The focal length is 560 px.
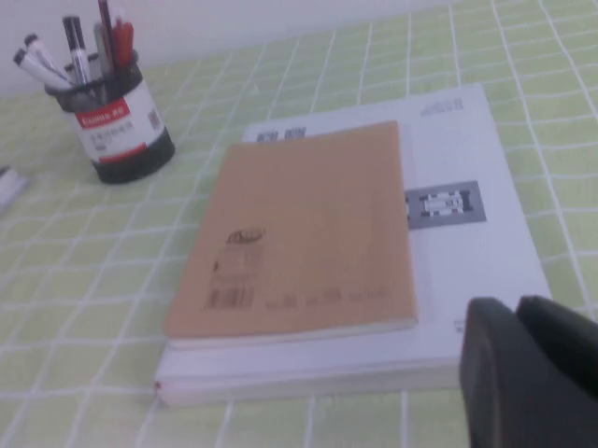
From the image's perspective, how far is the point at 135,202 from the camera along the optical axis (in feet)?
1.747

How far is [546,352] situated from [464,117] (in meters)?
0.396

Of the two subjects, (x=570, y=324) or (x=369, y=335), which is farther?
(x=369, y=335)

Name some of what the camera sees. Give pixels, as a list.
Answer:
- notebook (299, 234)

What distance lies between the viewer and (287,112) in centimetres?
59.9

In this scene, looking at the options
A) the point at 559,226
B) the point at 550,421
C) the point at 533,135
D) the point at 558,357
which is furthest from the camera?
the point at 533,135

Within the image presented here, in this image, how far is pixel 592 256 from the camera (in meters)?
0.337

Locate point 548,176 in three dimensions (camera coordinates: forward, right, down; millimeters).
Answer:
(411, 185, -39)

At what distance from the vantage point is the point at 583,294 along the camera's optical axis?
1.041ft

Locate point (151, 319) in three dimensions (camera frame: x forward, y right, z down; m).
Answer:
(0.385, -0.095, 0.061)

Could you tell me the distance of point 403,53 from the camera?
0.647 m

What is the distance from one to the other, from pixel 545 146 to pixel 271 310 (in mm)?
267

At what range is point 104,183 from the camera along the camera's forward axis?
57.0 cm

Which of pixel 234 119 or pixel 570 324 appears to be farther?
pixel 234 119

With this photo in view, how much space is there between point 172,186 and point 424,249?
279 mm

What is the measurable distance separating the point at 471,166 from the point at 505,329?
13.35 inches

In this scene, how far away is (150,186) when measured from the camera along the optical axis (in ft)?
1.802

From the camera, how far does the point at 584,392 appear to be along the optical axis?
0.262ft
